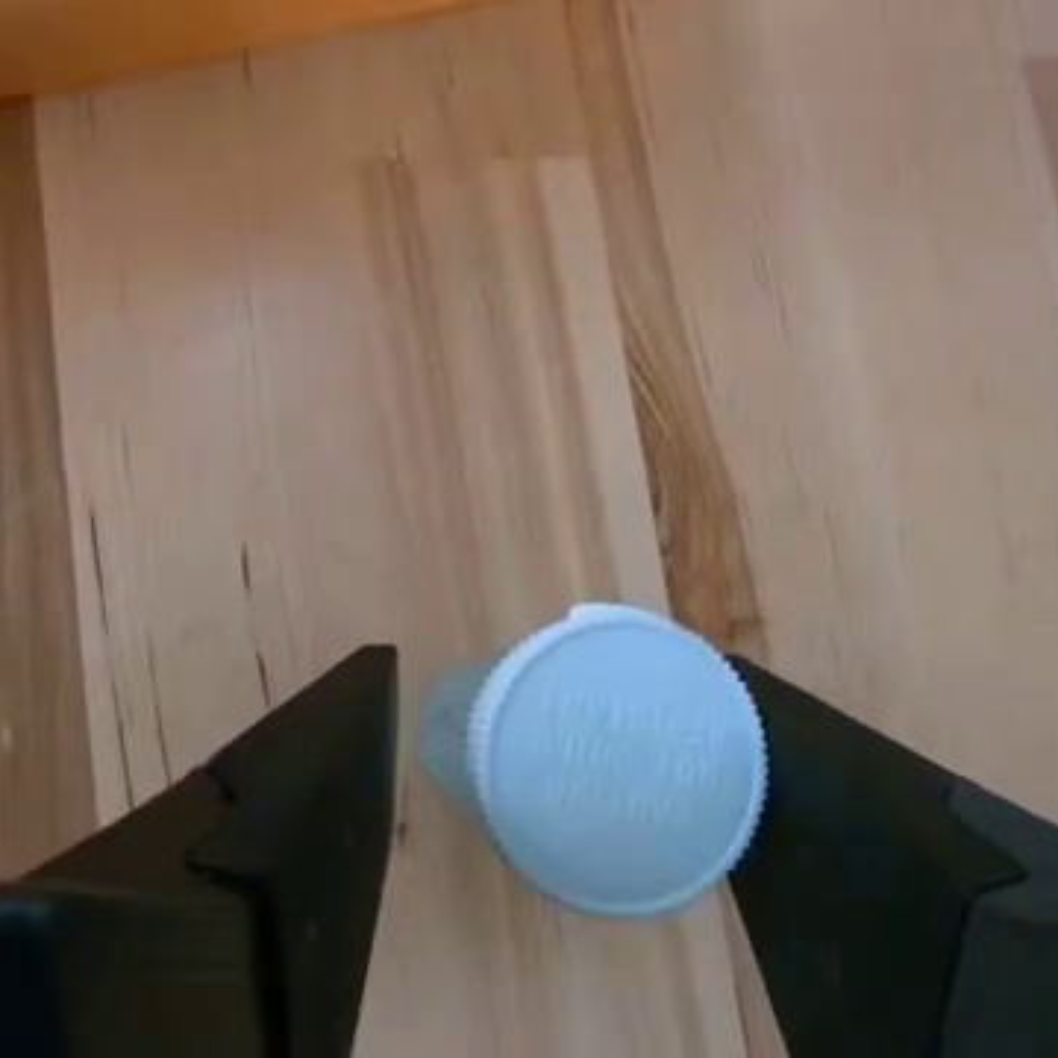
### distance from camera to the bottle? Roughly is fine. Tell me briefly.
Roughly 8 cm.

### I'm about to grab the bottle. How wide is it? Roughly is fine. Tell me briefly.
Best guess: 3 cm.

